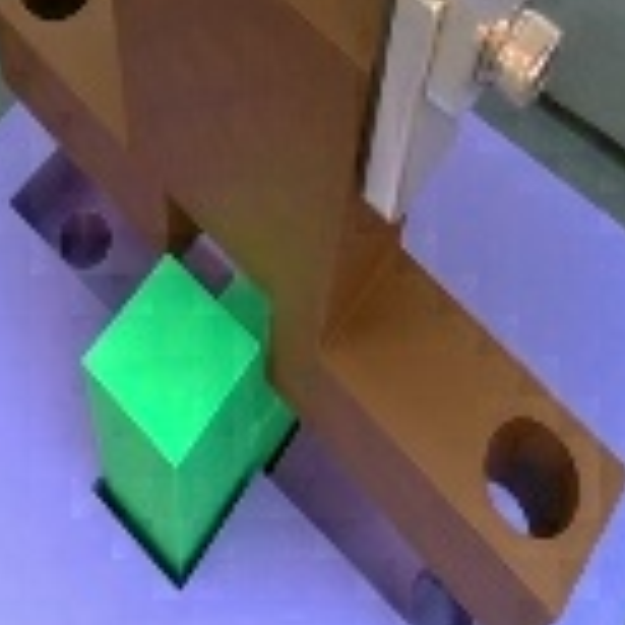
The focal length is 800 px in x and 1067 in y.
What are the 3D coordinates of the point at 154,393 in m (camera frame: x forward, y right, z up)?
(0.180, -0.036, -0.014)

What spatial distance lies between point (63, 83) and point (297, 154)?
0.287ft

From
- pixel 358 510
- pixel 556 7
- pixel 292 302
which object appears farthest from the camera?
pixel 556 7

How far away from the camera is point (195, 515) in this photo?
0.685 ft

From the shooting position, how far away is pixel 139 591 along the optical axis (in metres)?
0.216

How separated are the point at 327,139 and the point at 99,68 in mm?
93

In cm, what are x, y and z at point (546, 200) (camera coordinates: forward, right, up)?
(28.4, 8.0, 3.0)

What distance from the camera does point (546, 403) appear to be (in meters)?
0.178

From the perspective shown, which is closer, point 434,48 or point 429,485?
point 434,48

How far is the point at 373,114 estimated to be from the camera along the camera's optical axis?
12.3 centimetres

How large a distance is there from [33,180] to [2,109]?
8.8cm

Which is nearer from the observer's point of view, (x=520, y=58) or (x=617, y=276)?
(x=520, y=58)

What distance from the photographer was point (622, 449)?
251 millimetres

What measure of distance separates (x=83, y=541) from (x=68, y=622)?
0.016 metres

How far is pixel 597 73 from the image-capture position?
14.07 inches

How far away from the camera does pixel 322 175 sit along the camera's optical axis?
0.135 m

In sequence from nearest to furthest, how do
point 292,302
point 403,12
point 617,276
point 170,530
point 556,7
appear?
point 403,12 < point 292,302 < point 170,530 < point 617,276 < point 556,7

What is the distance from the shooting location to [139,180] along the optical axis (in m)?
0.193

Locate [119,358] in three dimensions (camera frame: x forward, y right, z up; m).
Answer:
(0.182, -0.045, -0.008)

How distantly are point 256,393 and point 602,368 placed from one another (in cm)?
11.8

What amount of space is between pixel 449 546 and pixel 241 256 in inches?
2.51

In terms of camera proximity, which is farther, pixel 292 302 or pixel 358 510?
pixel 358 510

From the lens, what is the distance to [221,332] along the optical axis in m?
0.188
